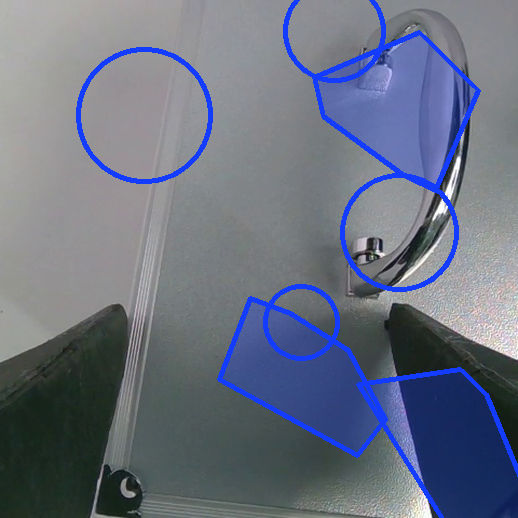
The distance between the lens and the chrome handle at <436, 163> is 108 mm.
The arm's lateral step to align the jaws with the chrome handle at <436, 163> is 42 mm right.
